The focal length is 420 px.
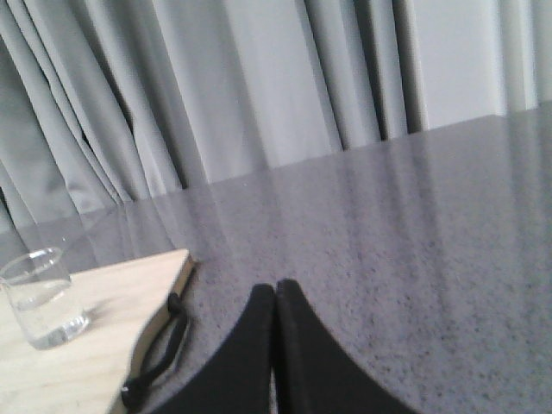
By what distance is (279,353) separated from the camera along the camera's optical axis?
0.092 m

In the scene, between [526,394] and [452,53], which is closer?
[526,394]

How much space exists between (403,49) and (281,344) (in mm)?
710

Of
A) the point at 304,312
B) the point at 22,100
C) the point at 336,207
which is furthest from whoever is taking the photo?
the point at 22,100

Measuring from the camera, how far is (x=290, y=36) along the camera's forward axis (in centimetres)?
68.3

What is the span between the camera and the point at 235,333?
0.283 feet

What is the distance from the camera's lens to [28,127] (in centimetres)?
74.9

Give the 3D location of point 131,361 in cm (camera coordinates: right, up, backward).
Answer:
(-9.5, -10.5, -27.3)

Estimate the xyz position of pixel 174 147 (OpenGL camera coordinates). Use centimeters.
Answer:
(-18.7, 9.0, -75.5)

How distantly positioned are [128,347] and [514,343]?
23.9 cm

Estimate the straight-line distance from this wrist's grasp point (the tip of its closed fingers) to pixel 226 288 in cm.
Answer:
26.3

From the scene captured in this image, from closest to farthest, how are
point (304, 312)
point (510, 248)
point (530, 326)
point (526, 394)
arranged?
point (304, 312) → point (526, 394) → point (530, 326) → point (510, 248)

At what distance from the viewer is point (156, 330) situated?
1.051ft

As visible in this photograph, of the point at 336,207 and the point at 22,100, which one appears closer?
the point at 336,207

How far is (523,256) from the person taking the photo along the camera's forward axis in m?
0.307

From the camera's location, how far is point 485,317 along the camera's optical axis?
10.15 inches

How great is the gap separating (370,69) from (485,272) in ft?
1.649

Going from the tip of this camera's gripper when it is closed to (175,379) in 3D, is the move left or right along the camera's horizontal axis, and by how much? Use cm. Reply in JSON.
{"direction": "left", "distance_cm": 6.7}

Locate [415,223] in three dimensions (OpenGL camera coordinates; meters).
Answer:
(0.129, -0.025, -0.402)

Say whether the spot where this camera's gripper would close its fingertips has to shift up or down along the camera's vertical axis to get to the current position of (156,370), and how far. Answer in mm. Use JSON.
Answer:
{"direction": "down", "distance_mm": 76}

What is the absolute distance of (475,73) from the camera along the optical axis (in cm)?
70.6

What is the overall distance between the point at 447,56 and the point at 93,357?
0.667 metres

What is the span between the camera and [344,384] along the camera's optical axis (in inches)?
2.70

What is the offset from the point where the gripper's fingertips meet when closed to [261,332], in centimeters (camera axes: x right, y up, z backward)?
(-0.4, 0.4, 3.1)

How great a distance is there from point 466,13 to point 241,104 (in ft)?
1.279

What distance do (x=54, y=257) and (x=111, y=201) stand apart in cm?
46.1

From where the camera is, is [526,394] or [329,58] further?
[329,58]
